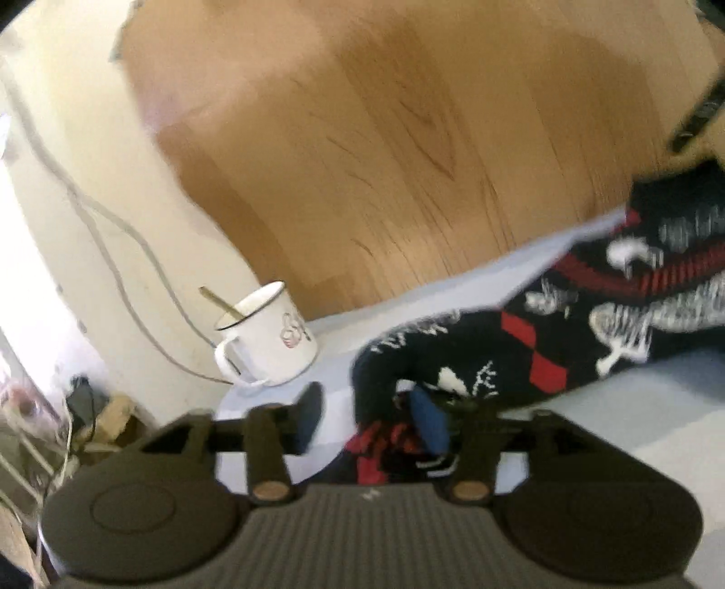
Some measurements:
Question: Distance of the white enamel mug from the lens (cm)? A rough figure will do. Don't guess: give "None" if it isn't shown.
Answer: 25

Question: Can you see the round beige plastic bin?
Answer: no

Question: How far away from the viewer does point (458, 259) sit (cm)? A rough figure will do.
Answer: 35

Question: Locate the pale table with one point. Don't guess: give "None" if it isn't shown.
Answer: (634, 393)

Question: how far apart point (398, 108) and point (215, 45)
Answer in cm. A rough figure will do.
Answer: 20

